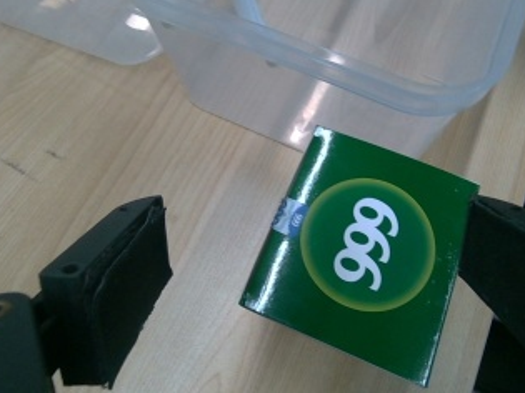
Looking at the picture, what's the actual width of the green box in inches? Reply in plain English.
The green box measures 2.9 in across.
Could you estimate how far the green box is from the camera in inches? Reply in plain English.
From the viewpoint of this photo, the green box is 5.5 in away.
